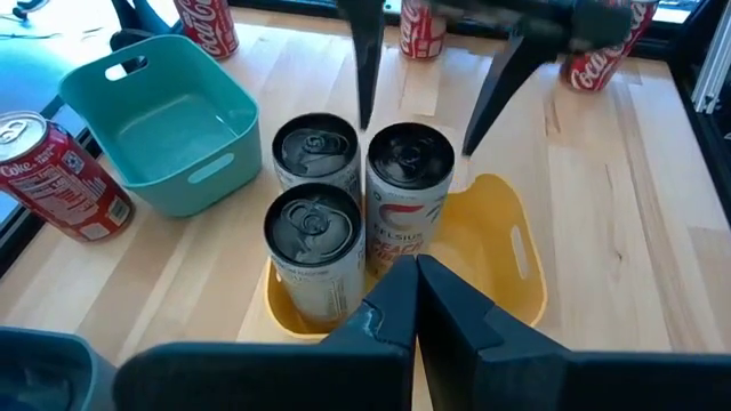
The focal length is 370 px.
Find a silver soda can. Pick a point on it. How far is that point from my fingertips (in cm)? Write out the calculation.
Where the fingertips would meet: at (403, 274), depth ≈ 11.0 cm
Silver soda can: at (409, 167), depth ≈ 22.9 cm
Ahead = object depth - fingertip depth = 22.9 - 11.0 = 11.9 cm
Right of the fingertips ≈ 1.5 cm
Down from the fingertips ≈ -4.5 cm
Straight-line distance = sqrt(ahead^2 + right^2 + down^2) = sqrt(11.9^2 + 1.5^2 + (-4.5)^2) = 12.8 cm
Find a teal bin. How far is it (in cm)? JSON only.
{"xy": [171, 115], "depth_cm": 46.7}
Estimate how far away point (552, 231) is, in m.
0.388
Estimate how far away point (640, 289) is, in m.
0.354
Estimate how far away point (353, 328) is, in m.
0.064
